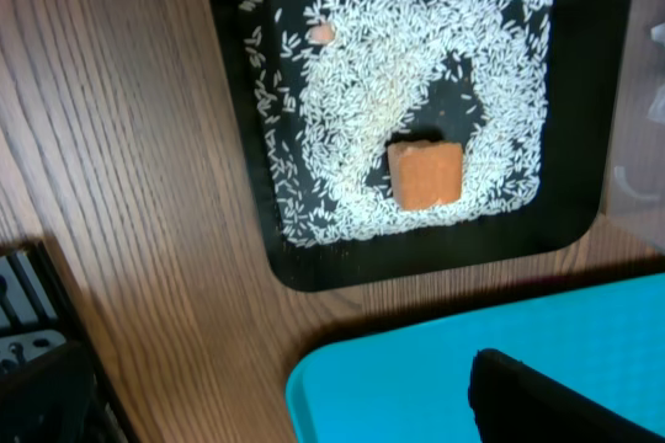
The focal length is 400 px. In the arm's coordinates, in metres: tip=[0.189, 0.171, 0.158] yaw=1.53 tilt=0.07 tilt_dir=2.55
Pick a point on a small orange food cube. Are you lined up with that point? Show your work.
Small orange food cube: pixel (424, 161)
Where the gripper would land: (271, 176)
Gap right in the image ≈ 0.084 m
Gap up in the image ≈ 0.015 m
Image right, in the arm's axes = (cos(yaw), sin(yaw)) = (cos(1.53), sin(1.53)) = (0.041, 0.999)
Image up, in the arm's axes = (-sin(yaw), cos(yaw)) = (-0.999, 0.041)
Move = gap right × image right + gap up × image up = 0.084 × (0.041, 0.999) + 0.015 × (-0.999, 0.041) = (-0.012, 0.085) m
Goal = tip + move = (0.189, 0.171) + (-0.012, 0.085) = (0.177, 0.256) m
Distance to move = √((-0.012)² + 0.085²) = 0.086 m
Lined up (within 0.02 m)? 0.086 ≥ 0.02, so no
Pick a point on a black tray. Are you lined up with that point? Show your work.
Black tray: pixel (536, 229)
Where the gripper would land: (271, 176)
Gap right in the image ≈ 0.175 m
Gap up in the image ≈ -0.034 m
Image right, in the arm's axes = (cos(yaw), sin(yaw)) = (cos(1.53), sin(1.53)) = (0.041, 0.999)
Image up, in the arm's axes = (-sin(yaw), cos(yaw)) = (-0.999, 0.041)
Move = gap right × image right + gap up × image up = 0.175 × (0.041, 0.999) + (-0.034) × (-0.999, 0.041) = (0.041, 0.173) m
Goal = tip + move = (0.189, 0.171) + (0.041, 0.173) = (0.230, 0.344) m
Distance to move = √(0.041² + 0.173²) = 0.178 m
Lined up (within 0.02 m)? 0.178 ≥ 0.02, so no
